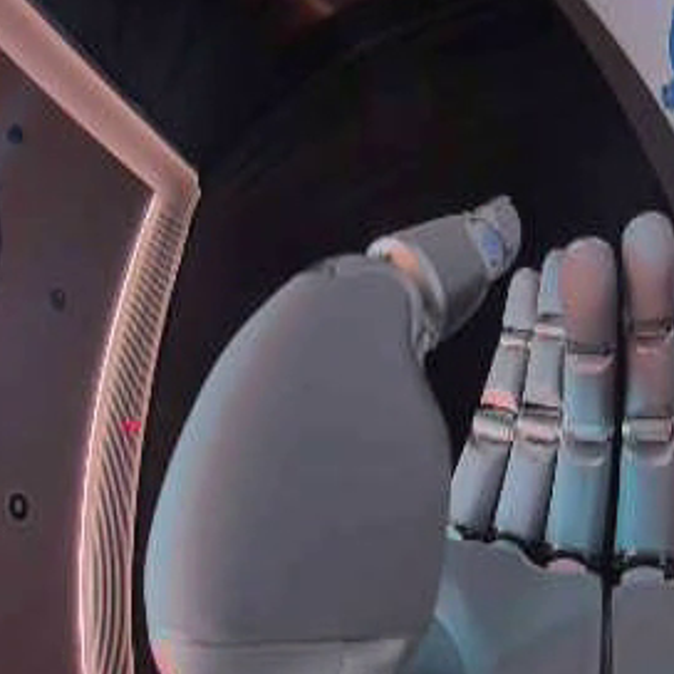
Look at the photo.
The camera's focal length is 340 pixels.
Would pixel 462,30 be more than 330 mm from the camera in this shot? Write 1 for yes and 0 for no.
1
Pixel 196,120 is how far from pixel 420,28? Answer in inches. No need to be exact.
About 45 in.
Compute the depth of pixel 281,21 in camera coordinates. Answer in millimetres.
About 1123 mm.
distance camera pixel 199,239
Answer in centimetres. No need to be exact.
About 143 cm.
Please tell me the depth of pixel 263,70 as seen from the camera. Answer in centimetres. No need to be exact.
About 129 cm.
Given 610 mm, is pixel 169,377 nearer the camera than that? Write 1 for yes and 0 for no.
0
